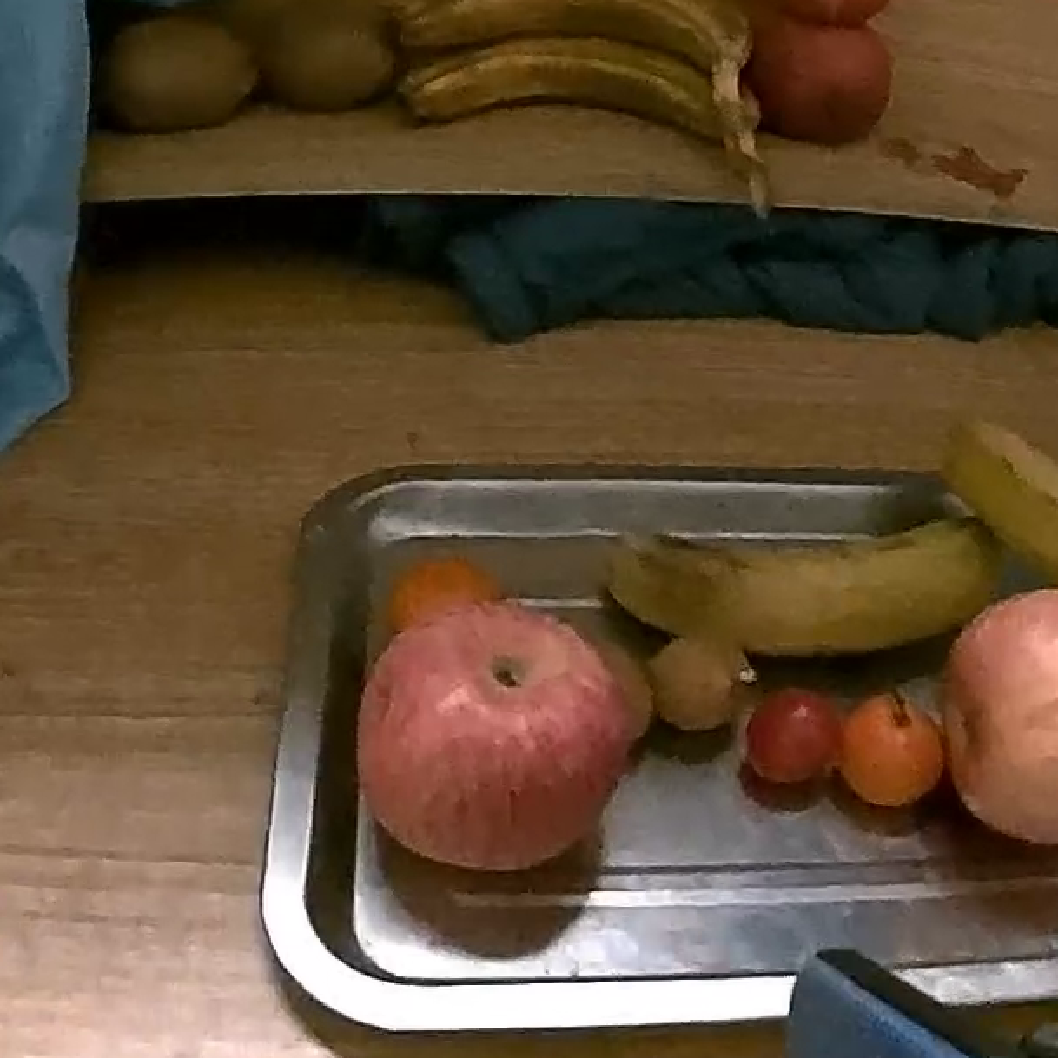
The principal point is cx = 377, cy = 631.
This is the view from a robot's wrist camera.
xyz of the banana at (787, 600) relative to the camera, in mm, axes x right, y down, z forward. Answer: 113, -12, 344
